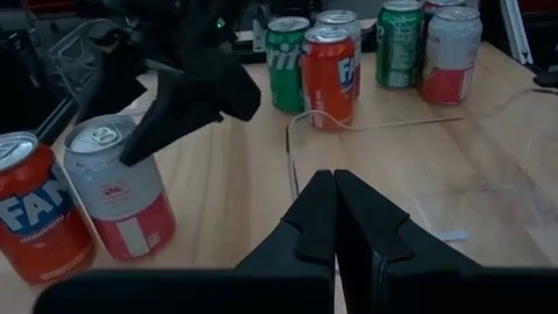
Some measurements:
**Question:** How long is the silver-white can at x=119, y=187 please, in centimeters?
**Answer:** roughly 12.9 cm

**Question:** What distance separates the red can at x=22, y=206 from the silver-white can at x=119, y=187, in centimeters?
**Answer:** roughly 7.0 cm

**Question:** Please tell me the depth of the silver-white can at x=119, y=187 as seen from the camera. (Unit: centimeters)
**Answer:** roughly 29.2 cm

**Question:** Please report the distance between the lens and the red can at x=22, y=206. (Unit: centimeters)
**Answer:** roughly 28.1 cm

